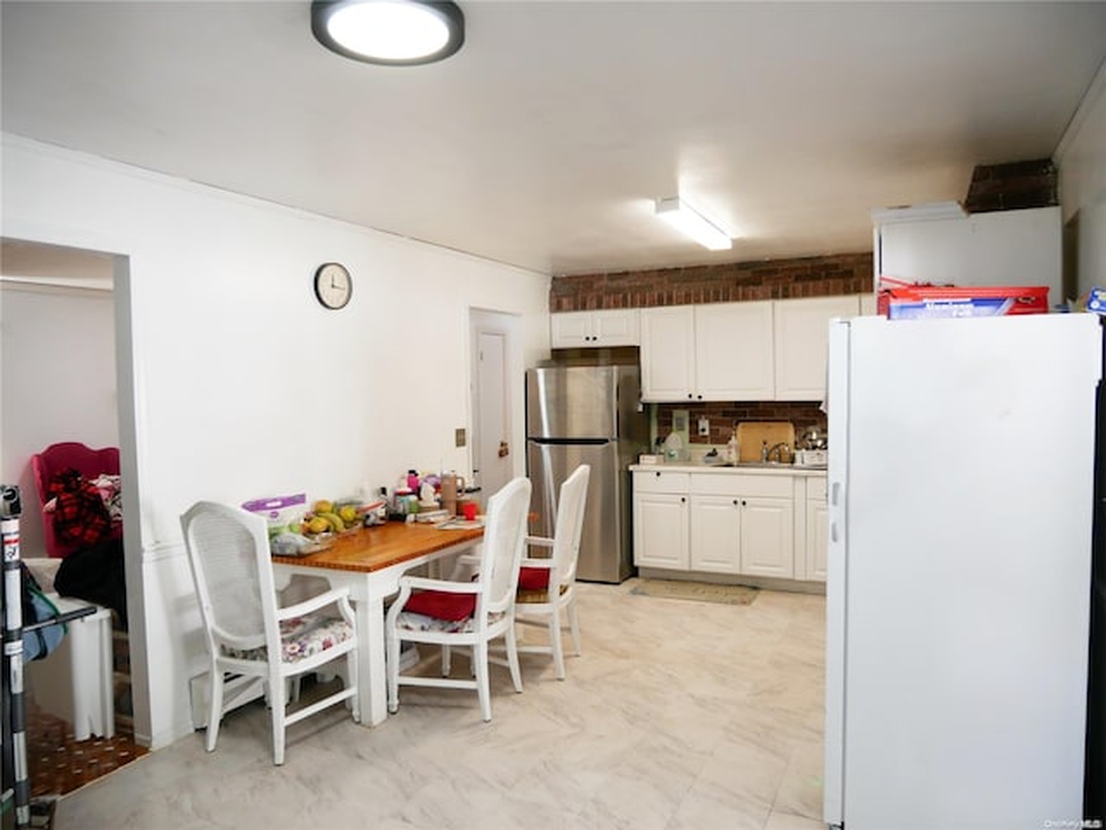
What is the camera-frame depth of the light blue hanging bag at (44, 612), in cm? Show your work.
Opposite edges: (24, 562), (26, 662)
Real size across the view ≈ 33.8 cm
Size in pixels = √((26 − 24)² + (662 − 562)²) = 100 px
Focal length ≈ 770 px
Depth = focal length × real size ÷ size in pixels = 770 × 33.8 ÷ 100 = 260.3 cm
